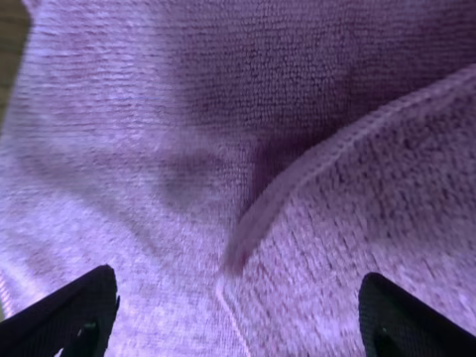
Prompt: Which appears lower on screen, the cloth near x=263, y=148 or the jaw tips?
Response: the jaw tips

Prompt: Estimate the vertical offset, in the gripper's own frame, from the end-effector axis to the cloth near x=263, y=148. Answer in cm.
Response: 3.3 cm up

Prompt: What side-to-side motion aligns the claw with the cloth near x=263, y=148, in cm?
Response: 0.9 cm right

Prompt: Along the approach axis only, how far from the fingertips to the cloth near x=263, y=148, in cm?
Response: 3.6 cm

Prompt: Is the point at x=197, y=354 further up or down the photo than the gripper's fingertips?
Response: down

